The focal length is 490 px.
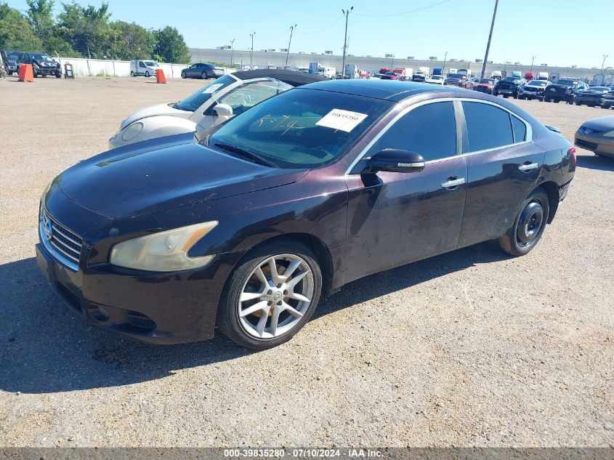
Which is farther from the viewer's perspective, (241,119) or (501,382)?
(241,119)

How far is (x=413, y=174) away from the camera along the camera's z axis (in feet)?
12.2

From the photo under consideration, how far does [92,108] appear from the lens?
16.5 m

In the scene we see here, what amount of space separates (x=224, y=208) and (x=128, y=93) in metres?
23.9

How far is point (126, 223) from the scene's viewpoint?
2750 mm

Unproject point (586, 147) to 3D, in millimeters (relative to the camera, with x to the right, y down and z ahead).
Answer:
(6189, -1833, 10828)

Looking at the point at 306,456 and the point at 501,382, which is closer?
the point at 306,456

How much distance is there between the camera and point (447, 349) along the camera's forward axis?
11.2ft

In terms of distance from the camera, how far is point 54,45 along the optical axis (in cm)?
5406

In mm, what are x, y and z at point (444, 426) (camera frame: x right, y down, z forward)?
(750, 1076, 2674)

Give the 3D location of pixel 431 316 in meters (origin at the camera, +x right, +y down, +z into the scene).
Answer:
(0.98, 0.68, 3.84)

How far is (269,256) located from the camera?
3029 millimetres

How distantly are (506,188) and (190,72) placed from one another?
46.9 meters

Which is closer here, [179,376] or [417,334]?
[179,376]

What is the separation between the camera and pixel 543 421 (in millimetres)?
2756

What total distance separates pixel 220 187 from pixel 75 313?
3.78ft

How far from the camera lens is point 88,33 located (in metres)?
61.7

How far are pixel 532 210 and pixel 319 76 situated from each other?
6258 millimetres

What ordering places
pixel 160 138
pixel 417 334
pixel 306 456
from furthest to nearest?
pixel 160 138
pixel 417 334
pixel 306 456

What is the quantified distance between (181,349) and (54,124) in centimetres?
1128

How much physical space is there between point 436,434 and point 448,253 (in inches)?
111

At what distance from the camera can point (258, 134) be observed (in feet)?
13.1

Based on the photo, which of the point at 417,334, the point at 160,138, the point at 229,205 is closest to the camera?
the point at 229,205
